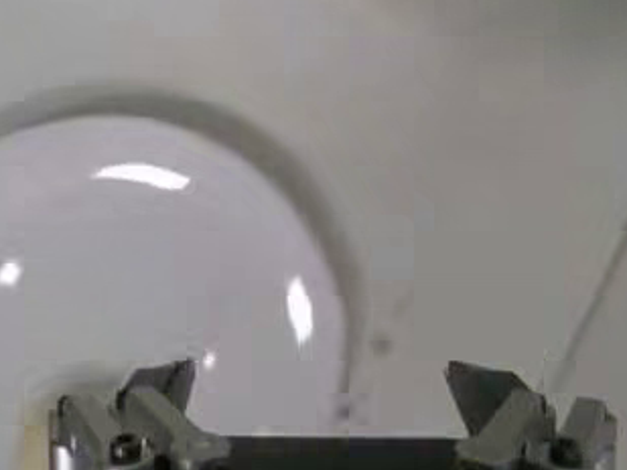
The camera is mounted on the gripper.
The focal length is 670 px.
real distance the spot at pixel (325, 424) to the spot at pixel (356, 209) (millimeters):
160
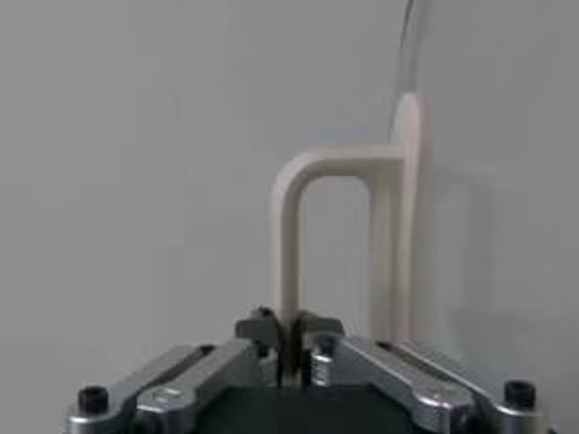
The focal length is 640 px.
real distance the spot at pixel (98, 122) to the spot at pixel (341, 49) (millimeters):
214
